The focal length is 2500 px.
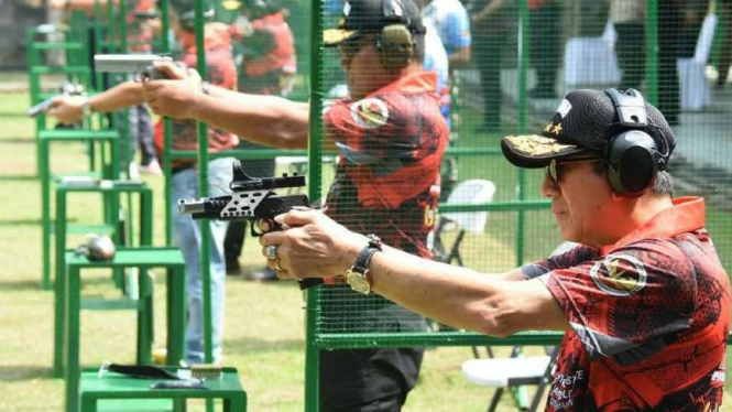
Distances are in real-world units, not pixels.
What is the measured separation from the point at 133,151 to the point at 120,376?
20.2 metres

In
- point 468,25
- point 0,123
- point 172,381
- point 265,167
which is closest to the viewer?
point 172,381

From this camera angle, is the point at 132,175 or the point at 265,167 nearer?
the point at 265,167

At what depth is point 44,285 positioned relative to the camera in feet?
66.1

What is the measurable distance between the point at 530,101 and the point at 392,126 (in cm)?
399

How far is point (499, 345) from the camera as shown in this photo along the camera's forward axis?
8902 millimetres

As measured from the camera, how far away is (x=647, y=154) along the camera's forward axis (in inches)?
211

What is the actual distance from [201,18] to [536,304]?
22.0ft

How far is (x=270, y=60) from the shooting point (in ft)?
44.6

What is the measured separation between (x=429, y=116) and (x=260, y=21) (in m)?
5.15

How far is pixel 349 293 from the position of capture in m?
8.27

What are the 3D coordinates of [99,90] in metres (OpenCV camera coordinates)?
(-3.22, -1.39, 30.23)

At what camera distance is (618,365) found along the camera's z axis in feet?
17.4

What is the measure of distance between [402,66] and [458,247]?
4.84ft

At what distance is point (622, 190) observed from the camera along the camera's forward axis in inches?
214

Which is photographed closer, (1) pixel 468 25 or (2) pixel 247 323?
(1) pixel 468 25

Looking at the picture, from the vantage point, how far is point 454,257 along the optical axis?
976 centimetres

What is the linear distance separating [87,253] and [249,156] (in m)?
1.32

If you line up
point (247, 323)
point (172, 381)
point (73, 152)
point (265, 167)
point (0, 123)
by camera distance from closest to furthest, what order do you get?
point (172, 381), point (265, 167), point (247, 323), point (73, 152), point (0, 123)

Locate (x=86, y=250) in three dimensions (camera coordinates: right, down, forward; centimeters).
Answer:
(-139, 22, 1242)

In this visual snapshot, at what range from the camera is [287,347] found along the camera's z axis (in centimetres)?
1655

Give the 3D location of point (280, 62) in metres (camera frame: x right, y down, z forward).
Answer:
(-0.47, -0.78, 13.65)

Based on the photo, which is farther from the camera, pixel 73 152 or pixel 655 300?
pixel 73 152
